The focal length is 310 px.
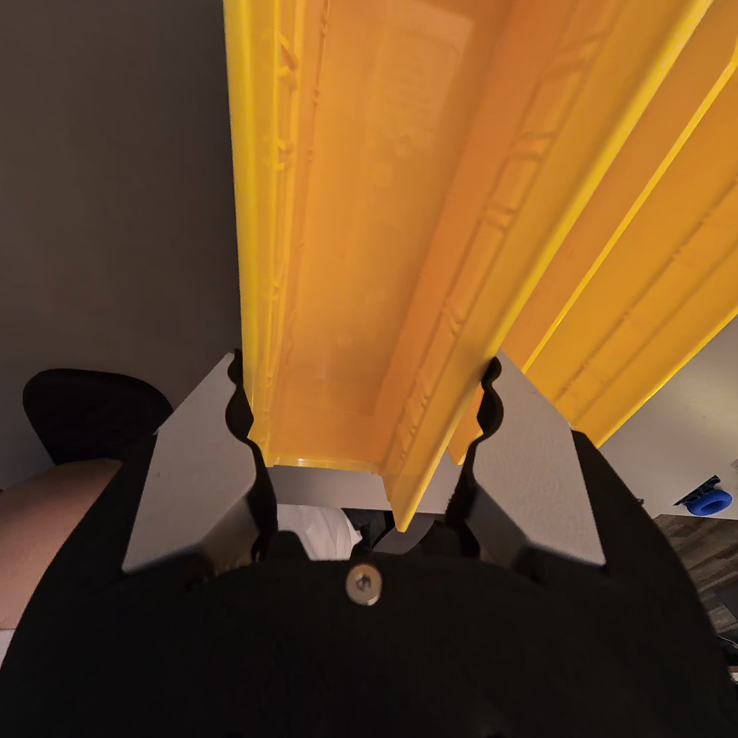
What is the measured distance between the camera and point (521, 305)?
0.384 feet

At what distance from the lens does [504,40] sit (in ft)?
0.463

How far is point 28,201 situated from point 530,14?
1.007ft

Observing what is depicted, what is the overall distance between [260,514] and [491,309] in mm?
110

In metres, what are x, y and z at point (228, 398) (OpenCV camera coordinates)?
(-0.044, 0.009, 0.097)

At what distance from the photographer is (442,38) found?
145mm

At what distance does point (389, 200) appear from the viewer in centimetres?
18.2

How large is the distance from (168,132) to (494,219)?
0.676 ft

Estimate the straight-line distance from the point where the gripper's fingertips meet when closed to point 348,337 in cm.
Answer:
8.0

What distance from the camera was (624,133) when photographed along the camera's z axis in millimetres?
86

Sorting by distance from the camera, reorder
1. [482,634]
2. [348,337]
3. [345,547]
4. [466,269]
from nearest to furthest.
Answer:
[482,634] < [466,269] < [348,337] < [345,547]

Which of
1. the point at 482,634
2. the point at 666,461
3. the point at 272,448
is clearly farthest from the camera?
the point at 666,461

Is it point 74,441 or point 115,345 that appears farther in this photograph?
point 74,441

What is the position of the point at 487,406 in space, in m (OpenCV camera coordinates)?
(0.039, 0.012, 0.102)

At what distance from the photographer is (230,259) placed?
0.240 metres

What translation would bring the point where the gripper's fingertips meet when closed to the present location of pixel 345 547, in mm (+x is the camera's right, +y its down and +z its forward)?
(-42, 346, 424)

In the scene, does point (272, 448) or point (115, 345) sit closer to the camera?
point (272, 448)

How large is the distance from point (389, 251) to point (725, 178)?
0.209 meters

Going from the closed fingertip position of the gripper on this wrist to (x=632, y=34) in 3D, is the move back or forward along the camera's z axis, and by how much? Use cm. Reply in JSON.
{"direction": "back", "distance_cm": 7.1}

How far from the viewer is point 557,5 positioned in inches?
4.29

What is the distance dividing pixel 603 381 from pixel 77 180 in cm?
40.8

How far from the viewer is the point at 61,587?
0.175ft

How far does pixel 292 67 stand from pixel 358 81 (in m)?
0.065

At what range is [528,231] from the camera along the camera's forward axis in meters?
0.113

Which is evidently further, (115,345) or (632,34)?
(115,345)

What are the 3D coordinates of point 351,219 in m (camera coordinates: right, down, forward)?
(-0.011, -0.090, 0.187)

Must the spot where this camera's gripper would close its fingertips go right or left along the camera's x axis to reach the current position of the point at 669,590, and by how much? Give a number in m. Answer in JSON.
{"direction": "right", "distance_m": 0.053}
